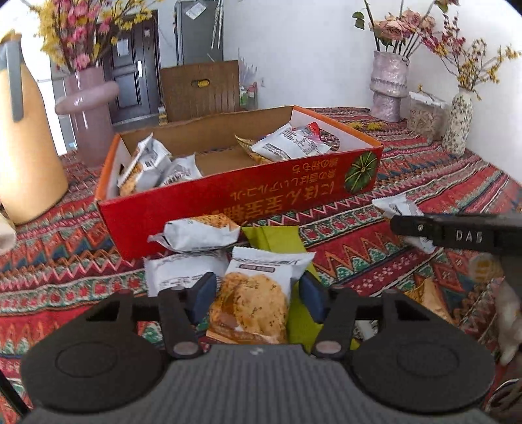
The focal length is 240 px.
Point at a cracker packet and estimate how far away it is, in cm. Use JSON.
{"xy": [257, 294], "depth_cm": 12.0}
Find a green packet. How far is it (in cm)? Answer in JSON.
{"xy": [277, 235], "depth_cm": 20.7}
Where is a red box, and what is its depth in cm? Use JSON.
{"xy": [228, 198], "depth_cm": 21.3}
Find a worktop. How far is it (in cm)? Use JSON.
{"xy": [375, 261], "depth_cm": 20.8}
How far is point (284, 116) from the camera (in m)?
0.43
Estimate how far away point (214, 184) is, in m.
0.20
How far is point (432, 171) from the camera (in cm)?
37.2
